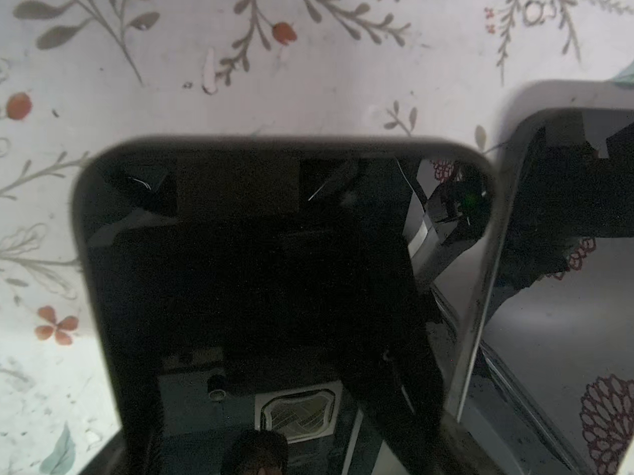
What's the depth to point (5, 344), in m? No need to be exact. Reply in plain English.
Looks like 0.11 m.
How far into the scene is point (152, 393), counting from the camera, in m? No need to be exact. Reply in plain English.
It's roughly 0.09 m from the lens.
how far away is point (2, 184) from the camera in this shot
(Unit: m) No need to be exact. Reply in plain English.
0.09 m, roughly.
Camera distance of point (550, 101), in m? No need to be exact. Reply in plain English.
0.10 m, roughly.
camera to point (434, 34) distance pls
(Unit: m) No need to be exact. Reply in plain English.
Point (434, 34) sits about 0.09 m away.
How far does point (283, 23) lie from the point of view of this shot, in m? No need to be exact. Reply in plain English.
It's about 0.09 m away.
